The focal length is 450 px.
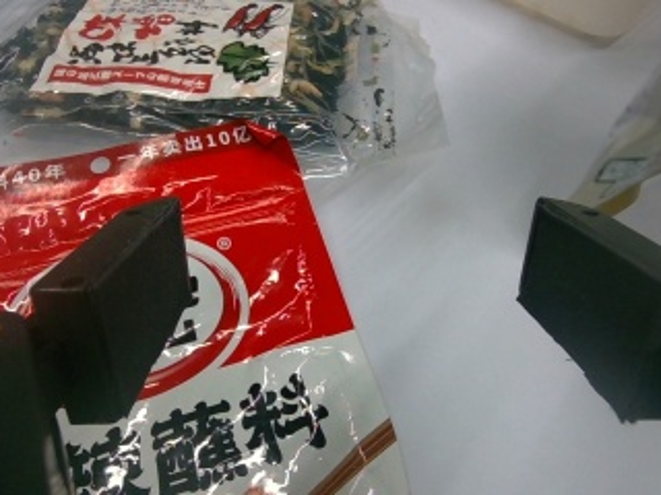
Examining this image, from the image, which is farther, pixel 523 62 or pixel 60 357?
pixel 523 62

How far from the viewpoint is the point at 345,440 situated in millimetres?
142

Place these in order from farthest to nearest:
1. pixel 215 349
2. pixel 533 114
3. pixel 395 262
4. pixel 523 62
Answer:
pixel 523 62
pixel 533 114
pixel 395 262
pixel 215 349

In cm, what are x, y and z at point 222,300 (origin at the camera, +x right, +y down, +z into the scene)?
(-4.1, 2.0, 16.9)

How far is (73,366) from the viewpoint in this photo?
7.1 centimetres

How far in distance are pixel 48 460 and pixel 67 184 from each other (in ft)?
0.509

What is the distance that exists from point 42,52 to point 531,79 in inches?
11.05

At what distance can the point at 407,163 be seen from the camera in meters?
0.227

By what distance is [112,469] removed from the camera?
0.431 feet

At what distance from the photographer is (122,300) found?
2.99 inches

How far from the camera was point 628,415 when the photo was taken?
3.06 inches

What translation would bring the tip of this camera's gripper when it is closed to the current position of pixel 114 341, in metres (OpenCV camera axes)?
(-0.040, 0.020, -0.034)

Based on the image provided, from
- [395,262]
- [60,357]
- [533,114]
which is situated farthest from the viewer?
[533,114]

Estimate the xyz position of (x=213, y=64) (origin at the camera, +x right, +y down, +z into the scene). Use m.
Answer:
(-0.058, -0.091, 0.223)

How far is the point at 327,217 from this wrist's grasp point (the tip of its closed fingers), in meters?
0.095

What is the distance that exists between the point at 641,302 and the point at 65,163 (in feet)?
0.638

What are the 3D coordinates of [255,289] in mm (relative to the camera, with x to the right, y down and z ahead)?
(-29, 16, 172)

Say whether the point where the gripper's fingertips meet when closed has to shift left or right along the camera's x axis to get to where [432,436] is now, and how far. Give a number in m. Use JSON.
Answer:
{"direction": "right", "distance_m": 0.030}

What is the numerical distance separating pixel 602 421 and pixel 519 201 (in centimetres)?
10.4

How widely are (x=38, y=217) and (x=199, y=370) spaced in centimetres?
8.7

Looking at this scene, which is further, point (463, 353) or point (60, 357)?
point (463, 353)

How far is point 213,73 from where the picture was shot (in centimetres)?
21.9

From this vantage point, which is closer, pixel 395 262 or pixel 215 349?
pixel 215 349

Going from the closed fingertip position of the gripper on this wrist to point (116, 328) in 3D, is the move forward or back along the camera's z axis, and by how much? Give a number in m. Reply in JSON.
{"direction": "back", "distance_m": 0.034}

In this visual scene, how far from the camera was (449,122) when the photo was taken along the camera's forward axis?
0.250 m

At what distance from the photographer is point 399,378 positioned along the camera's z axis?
16.1 cm
